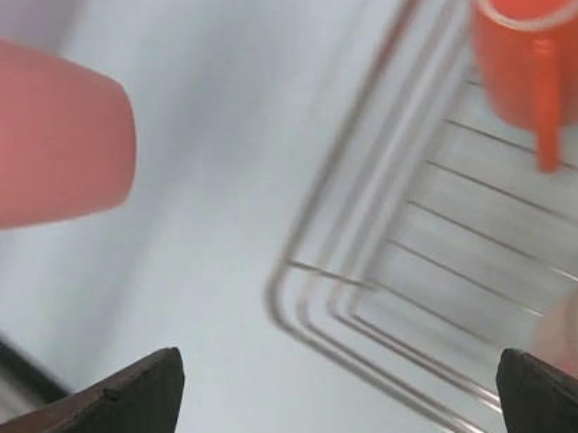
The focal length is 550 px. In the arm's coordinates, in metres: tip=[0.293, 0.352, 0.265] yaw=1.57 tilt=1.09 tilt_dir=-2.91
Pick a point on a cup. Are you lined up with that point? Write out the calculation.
Cup: at (544, 13)
Where the gripper would land if lowered vertically: (489, 375)
Gap right in the image ≈ 0.055 m
Gap up in the image ≈ 0.163 m
Image right, in the arm's axes = (cos(yaw), sin(yaw)) = (cos(1.57), sin(1.57)) = (0.001, 1.000)
Image up, in the arm's axes = (-sin(yaw), cos(yaw)) = (-1.000, 0.001)
Move = gap right · image right + gap up · image up = 0.055 · (0.001, 1.000) + 0.163 · (-1.000, 0.001) = (-0.163, 0.055) m
Goal = tip + move = (0.293, 0.352) + (-0.163, 0.055) = (0.130, 0.407) m
Distance to move = √((-0.163)² + 0.055²) = 0.172 m
Lined up (within 0.02 m)? 0.172 ≥ 0.02, so no
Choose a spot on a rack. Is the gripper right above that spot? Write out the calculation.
Rack: at (432, 246)
Where the gripper would land if lowered vertically: (489, 375)
Gap right in the image ≈ -0.035 m
Gap up in the image ≈ 0.091 m
Image right, in the arm's axes = (cos(yaw), sin(yaw)) = (cos(1.57), sin(1.57)) = (0.001, 1.000)
Image up, in the arm's axes = (-sin(yaw), cos(yaw)) = (-1.000, 0.001)
Move = gap right · image right + gap up · image up = -0.035 · (0.001, 1.000) + 0.091 · (-1.000, 0.001) = (-0.091, -0.035) m
Goal = tip + move = (0.293, 0.352) + (-0.091, -0.035) = (0.202, 0.317) m
Distance to move = √((-0.091)² + (-0.035)²) = 0.097 m
Lined up (within 0.02 m)? 0.097 ≥ 0.02, so no
